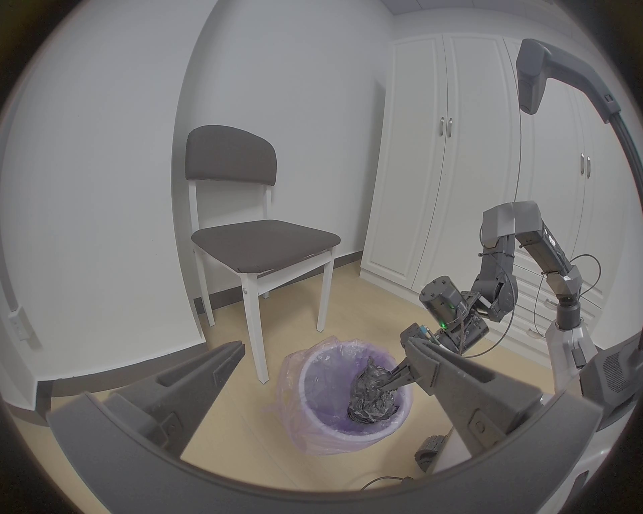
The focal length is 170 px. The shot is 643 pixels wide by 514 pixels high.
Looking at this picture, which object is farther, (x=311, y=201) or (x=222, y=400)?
(x=311, y=201)

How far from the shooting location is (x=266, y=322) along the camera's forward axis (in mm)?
755

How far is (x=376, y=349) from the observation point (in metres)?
0.384

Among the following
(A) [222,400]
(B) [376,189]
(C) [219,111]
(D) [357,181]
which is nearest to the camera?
(A) [222,400]

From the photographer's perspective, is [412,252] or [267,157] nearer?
[267,157]

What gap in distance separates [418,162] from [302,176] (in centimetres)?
65.7

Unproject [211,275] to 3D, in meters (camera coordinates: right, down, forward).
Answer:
(-0.500, 0.079, 0.714)

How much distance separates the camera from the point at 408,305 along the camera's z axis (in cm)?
100.5

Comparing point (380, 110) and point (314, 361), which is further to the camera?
point (380, 110)

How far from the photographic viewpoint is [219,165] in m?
0.499

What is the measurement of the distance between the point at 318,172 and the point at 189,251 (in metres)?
0.787

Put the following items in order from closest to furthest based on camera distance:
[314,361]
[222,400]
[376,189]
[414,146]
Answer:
[314,361], [222,400], [414,146], [376,189]

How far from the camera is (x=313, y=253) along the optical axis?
0.465m

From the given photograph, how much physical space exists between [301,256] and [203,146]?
49.1 cm

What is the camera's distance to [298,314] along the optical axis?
33.09 inches

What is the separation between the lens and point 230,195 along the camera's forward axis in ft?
2.176

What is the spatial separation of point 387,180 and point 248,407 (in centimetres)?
126.5

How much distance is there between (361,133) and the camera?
1.078 metres

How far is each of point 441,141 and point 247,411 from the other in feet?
4.624

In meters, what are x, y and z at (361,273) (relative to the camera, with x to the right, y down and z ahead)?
(0.305, 0.117, 1.284)

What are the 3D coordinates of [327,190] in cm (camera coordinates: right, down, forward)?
(4.5, -42.6, 105.8)

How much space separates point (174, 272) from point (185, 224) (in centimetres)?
29.0

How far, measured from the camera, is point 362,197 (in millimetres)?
1336
